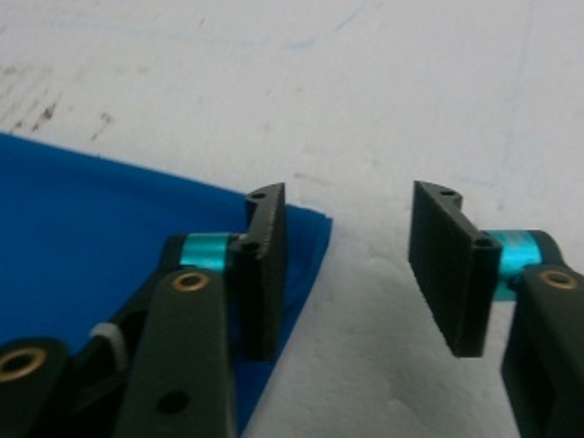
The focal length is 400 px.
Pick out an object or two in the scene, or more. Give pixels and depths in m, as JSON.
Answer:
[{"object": "blue cloth", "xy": [61, 239], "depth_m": 0.142}]

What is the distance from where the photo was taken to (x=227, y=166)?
147 mm

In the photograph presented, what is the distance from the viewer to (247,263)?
7.7cm

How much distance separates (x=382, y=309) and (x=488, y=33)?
125mm

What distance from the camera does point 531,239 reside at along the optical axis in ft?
0.27

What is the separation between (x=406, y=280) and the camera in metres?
0.11

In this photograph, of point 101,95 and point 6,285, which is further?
point 101,95

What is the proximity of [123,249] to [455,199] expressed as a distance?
9.9cm

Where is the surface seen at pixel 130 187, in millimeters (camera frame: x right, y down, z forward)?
(-59, -12, 148)

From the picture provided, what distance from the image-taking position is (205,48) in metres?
0.19

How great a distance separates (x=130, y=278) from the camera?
0.12 meters

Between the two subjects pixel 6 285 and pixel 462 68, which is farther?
pixel 462 68

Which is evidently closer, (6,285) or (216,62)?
(6,285)

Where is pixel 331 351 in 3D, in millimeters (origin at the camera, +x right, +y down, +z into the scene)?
(11, 36, 107)

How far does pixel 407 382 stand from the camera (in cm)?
9.9

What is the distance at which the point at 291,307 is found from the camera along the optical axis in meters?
0.12

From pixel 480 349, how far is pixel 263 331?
0.04 m

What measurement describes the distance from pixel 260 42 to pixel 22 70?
0.12 metres
